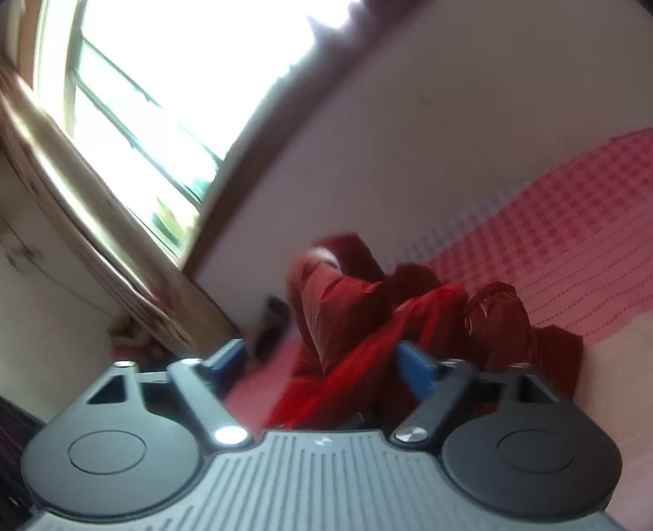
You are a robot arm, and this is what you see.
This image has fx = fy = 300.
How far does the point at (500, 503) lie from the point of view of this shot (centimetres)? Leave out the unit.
3.3
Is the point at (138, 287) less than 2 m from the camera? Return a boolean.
True
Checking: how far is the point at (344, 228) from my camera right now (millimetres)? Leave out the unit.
613
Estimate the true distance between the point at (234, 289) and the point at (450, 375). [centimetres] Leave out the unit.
94.7
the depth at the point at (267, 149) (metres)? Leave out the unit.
0.567
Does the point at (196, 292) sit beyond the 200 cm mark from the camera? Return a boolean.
False
